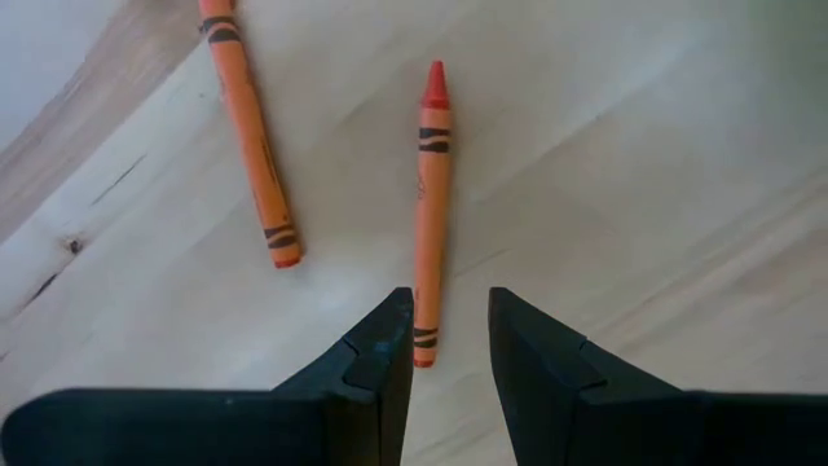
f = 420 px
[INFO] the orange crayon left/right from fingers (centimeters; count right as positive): -0.5
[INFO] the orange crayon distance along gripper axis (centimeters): 2.1
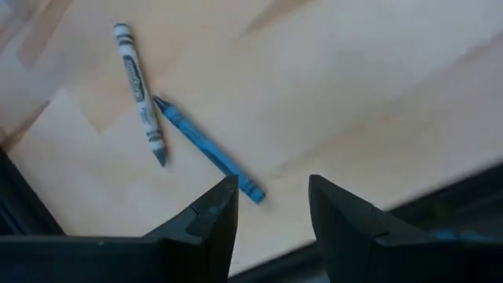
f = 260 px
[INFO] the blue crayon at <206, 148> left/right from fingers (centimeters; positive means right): -3.9
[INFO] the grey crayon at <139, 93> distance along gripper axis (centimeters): 6.4
